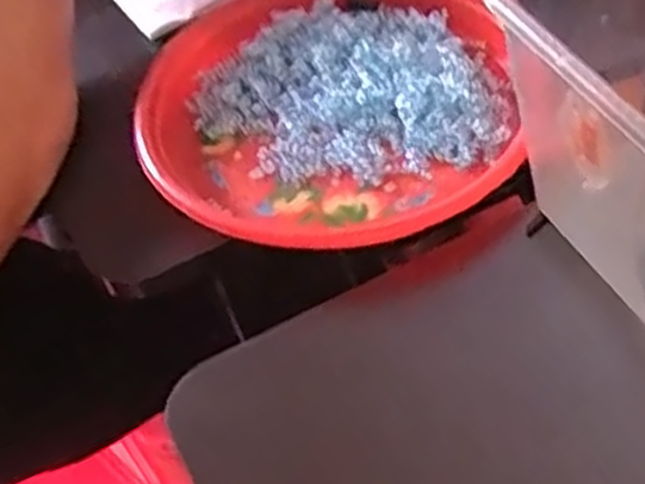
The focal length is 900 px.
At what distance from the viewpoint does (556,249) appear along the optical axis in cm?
49.7

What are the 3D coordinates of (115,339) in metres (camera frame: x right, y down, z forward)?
(-0.149, 0.072, 0.684)

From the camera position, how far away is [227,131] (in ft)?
1.924

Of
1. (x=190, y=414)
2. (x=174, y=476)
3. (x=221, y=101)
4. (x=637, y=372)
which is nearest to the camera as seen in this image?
(x=190, y=414)

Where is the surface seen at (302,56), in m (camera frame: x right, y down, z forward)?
(-0.011, -0.118, 0.603)

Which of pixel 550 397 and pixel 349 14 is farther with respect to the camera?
pixel 349 14

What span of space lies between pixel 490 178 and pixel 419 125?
0.072 metres

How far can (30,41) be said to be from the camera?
590 mm

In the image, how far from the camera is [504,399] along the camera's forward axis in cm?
53.8

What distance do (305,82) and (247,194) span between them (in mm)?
85

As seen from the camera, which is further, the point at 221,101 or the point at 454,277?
the point at 221,101

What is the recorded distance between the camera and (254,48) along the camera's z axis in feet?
2.041

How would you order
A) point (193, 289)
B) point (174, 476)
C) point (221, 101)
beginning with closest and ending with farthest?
point (221, 101) < point (193, 289) < point (174, 476)

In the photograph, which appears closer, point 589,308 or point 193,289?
point 589,308

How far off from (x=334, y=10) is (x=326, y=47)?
4.0cm

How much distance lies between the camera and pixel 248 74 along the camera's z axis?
0.603 m

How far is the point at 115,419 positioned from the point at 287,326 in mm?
352

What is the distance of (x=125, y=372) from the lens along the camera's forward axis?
2.366ft

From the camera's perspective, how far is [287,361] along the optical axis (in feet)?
1.593

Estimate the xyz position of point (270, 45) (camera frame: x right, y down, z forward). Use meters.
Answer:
(-0.032, -0.128, 0.626)

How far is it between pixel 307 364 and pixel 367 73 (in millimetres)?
192

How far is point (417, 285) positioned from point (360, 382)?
65mm

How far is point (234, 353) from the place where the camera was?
469mm
